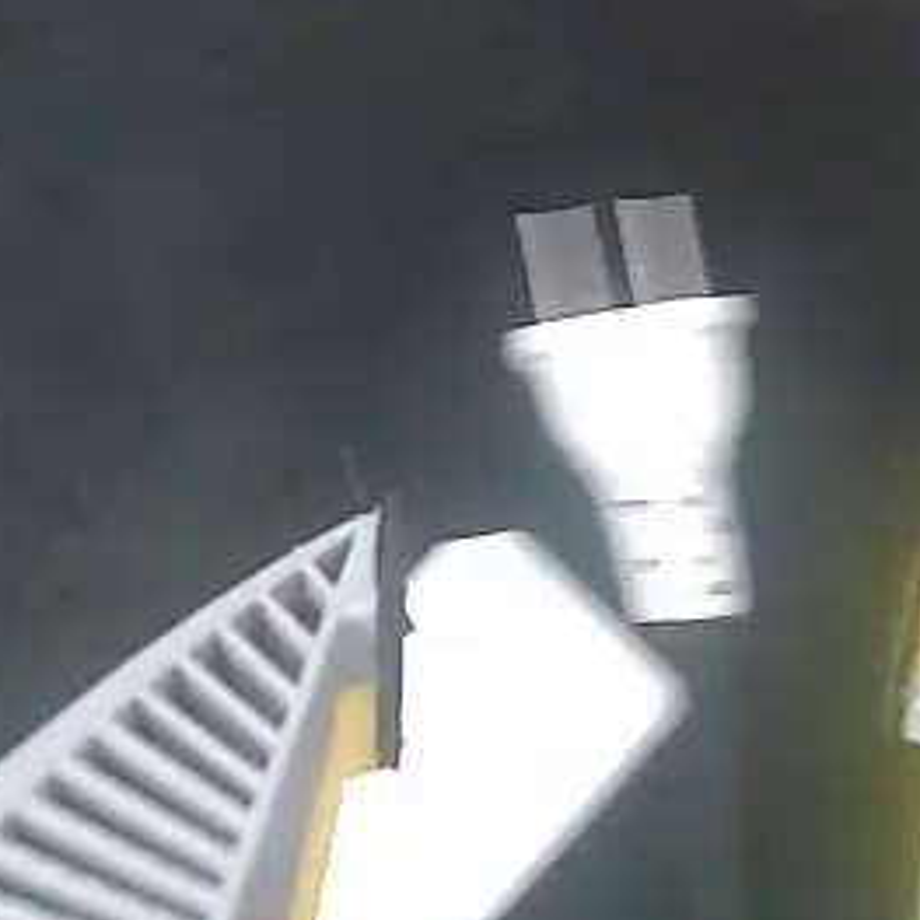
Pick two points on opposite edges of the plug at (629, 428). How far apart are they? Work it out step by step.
Actual size ~ 5.7 cm
Endpoints: (629, 201), (629, 610)
Size in the image = 610 - 201 = 409 px
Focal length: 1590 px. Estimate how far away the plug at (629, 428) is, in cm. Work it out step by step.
Distance = focal length * actual size / size in the image = 1590 * 5.7 / 409 = 22.2 cm
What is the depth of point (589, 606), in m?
0.205
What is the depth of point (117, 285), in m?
0.215
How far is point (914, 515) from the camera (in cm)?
21.2
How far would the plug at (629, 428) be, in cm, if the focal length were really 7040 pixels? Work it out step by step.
Distance = focal length * actual size / size in the image = 7040 * 5.7 / 409 = 98.1 cm
